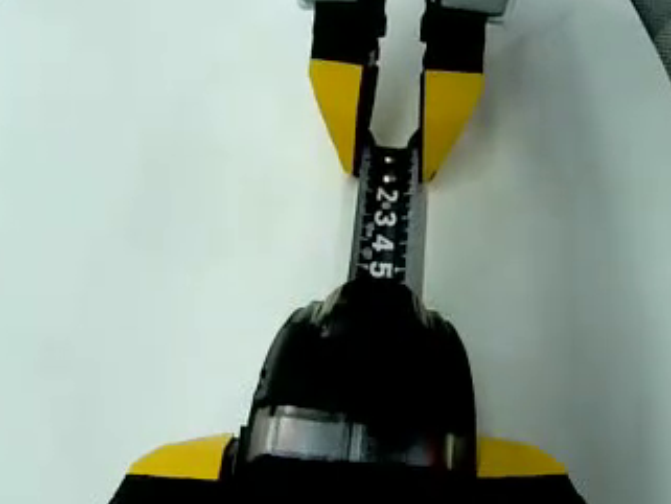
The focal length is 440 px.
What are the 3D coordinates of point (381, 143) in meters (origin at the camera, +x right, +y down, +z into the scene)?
(0.021, -0.049, 0.197)

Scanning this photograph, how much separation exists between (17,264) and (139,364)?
9.1 centimetres

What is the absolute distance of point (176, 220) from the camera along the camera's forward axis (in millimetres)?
188

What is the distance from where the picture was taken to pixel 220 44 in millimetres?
230

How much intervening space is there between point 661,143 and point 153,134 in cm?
27.1

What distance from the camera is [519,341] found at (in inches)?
6.32

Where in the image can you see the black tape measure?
(354, 364)

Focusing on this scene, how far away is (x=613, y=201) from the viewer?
18.0cm

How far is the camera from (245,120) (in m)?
0.207

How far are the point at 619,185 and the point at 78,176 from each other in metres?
0.272

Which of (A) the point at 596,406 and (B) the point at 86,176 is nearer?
(A) the point at 596,406

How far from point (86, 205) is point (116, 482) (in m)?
0.128

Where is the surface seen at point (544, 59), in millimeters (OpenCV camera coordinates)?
(117, -108, 213)

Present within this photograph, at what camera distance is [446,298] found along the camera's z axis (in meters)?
0.167

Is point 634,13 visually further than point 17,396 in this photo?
Yes

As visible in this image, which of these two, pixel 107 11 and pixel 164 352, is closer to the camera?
pixel 164 352

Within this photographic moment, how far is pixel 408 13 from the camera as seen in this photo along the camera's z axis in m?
0.230

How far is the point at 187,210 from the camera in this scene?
0.190m
